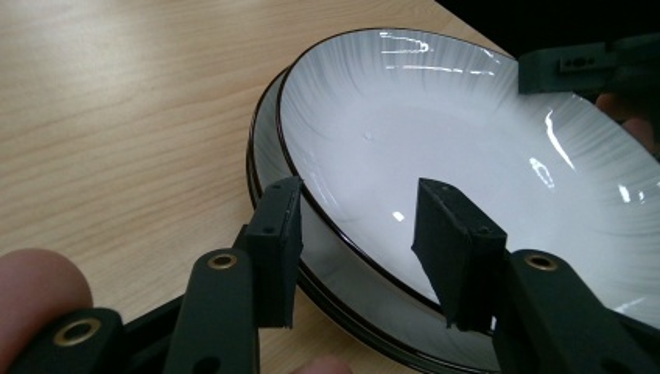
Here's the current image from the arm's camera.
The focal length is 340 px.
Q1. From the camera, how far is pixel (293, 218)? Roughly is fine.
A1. About 8cm

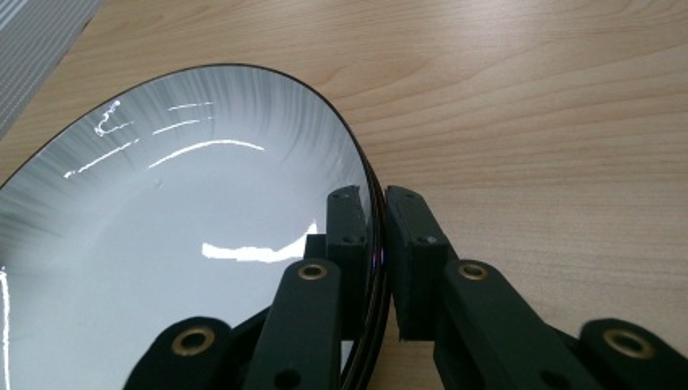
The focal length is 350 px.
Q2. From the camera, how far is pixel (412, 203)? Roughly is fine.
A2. About 9cm

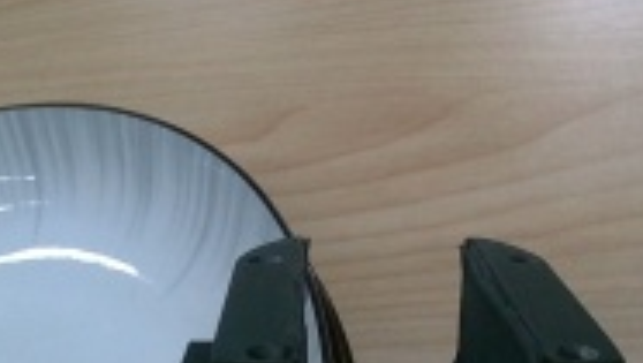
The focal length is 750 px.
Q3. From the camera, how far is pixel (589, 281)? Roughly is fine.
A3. About 17cm

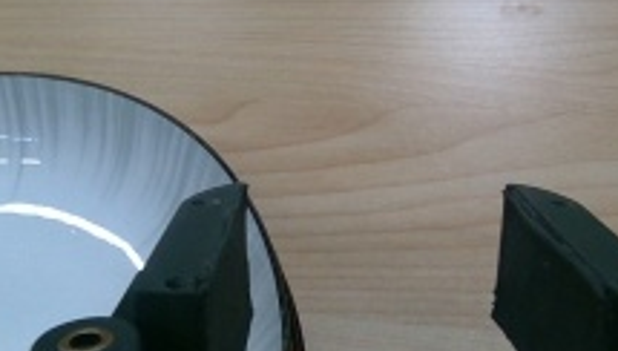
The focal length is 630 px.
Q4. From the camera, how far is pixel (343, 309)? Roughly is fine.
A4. About 17cm

